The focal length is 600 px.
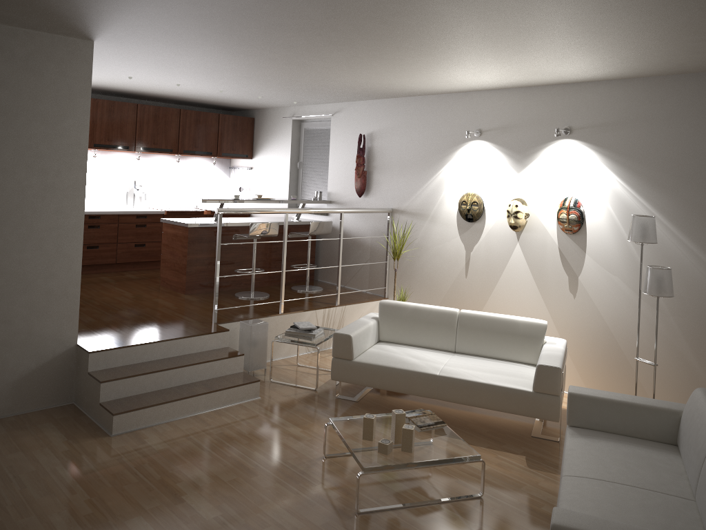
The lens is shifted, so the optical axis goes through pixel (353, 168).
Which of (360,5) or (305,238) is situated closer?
(360,5)

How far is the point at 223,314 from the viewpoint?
5870mm

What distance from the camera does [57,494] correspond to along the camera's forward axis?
3.37 metres

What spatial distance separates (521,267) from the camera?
5816mm

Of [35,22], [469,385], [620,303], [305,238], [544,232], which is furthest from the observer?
[305,238]

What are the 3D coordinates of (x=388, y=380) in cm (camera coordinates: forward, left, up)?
(472, -28, -166)

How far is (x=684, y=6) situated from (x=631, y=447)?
95.5 inches

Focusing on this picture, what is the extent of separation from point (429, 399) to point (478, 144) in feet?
8.41

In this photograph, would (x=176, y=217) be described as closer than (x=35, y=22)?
No

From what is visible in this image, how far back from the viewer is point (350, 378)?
4840 mm

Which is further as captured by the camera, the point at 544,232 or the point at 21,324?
the point at 544,232

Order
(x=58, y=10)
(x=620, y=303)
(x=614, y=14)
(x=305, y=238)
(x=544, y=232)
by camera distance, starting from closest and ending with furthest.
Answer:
(x=614, y=14) < (x=58, y=10) < (x=620, y=303) < (x=544, y=232) < (x=305, y=238)

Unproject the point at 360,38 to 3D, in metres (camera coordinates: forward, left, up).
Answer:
(4.15, -0.05, 0.89)

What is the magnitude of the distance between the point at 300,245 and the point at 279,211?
6.24 ft

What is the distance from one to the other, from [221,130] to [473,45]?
5.44 metres

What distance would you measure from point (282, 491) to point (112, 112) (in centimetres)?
566

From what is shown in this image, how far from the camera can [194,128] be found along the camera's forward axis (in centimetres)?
857

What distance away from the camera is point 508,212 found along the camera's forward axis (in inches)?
229

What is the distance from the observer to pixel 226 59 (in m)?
5.20

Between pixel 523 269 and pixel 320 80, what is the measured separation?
271 cm

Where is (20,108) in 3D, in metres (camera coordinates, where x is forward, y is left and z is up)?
(4.36, 2.40, 0.43)

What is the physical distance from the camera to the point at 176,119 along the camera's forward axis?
330 inches

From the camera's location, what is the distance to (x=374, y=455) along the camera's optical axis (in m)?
3.48
